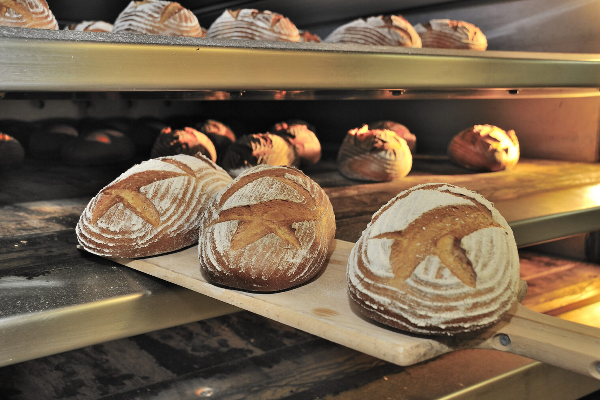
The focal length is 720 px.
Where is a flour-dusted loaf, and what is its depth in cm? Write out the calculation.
Pixel: (435, 262)
Endpoints: (347, 269), (517, 255)
Span in the image = √((517 - 347)² + (269 - 255)²) = 171 px
True span ≈ 21.5 cm
Distance = focal length · true span / span in the image = 720 · 21.5 / 171 = 90.5 cm
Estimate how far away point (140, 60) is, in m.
0.947
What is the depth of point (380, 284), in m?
0.899
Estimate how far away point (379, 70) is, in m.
1.148
